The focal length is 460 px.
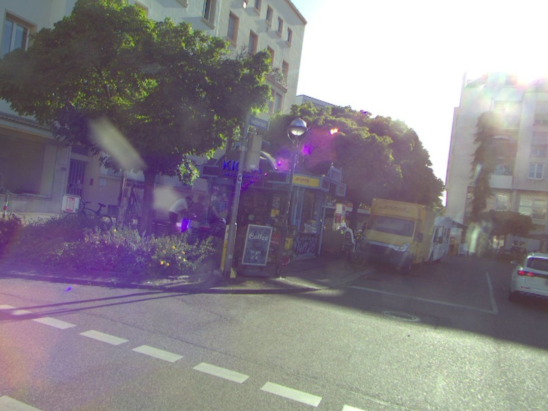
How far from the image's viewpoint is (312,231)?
16.8 metres

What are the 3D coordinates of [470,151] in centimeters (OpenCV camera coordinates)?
(1952, -520, 4861)

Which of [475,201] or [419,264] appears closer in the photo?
[419,264]

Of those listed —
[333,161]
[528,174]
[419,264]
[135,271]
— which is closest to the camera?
[135,271]

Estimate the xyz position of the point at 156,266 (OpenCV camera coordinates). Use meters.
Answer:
(-2.27, 1.14, 8.55)

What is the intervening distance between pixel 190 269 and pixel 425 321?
15.1 feet

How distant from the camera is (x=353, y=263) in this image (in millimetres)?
16001

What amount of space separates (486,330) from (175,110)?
7071 millimetres

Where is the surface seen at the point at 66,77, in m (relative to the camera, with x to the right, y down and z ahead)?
(-4.39, -2.60, 9.17)

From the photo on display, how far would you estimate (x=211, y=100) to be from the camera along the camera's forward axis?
902cm

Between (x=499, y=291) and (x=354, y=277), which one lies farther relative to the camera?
(x=499, y=291)

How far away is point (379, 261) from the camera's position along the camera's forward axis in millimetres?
17691

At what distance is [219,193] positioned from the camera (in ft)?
53.7

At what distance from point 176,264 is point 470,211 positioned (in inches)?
1776

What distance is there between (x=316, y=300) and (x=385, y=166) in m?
12.2

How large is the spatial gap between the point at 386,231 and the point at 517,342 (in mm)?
10399

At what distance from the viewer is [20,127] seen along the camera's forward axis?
14.8 m

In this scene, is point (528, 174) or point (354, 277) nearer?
point (354, 277)

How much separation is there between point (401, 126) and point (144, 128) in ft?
72.1

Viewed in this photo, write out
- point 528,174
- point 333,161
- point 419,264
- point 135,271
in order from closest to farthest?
1. point 135,271
2. point 333,161
3. point 419,264
4. point 528,174

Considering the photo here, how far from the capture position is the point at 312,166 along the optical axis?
1941cm

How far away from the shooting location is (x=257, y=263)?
1076 centimetres

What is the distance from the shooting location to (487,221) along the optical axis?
136 ft
